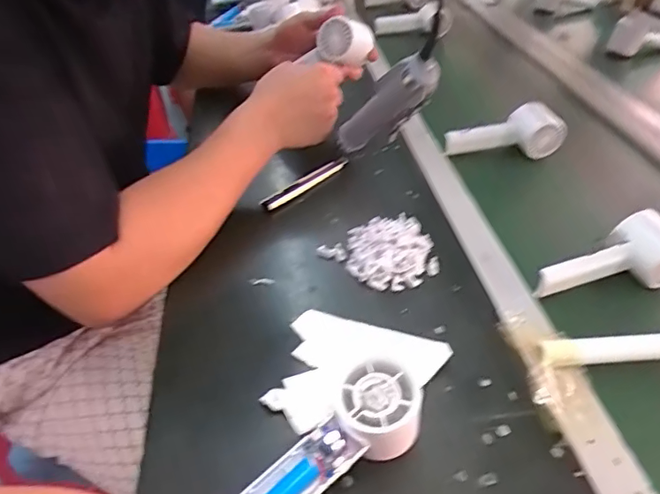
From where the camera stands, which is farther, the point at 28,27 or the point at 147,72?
the point at 147,72

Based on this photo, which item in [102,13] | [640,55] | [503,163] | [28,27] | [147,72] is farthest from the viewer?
[640,55]

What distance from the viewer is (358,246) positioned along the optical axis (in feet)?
1.719

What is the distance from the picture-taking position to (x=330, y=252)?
0.525 metres

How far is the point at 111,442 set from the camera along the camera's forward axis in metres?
0.571

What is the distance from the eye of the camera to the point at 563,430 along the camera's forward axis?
37.6cm

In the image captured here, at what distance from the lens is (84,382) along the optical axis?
0.595 metres

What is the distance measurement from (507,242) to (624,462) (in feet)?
1.784

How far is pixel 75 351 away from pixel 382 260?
389 millimetres

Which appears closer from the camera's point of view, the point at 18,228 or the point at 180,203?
the point at 18,228

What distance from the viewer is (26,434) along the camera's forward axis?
0.604 meters

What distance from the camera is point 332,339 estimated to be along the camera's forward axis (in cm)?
43.7

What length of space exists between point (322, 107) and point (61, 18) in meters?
0.268

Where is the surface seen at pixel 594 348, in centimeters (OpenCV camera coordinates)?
(21.6, 8.3, 42.0)

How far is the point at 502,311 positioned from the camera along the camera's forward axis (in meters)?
0.468

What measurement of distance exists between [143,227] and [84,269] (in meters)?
0.063

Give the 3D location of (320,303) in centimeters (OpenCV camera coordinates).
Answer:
(-0.9, 5.2, 47.1)

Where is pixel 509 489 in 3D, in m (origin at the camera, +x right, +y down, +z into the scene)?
(0.121, 0.163, 0.345)

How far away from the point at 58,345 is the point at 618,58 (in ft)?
3.973

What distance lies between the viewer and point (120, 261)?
17.06 inches

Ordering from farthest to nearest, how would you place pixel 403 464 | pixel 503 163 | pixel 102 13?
pixel 503 163, pixel 102 13, pixel 403 464

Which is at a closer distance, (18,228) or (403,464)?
(403,464)

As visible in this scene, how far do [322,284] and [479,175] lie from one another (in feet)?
1.260
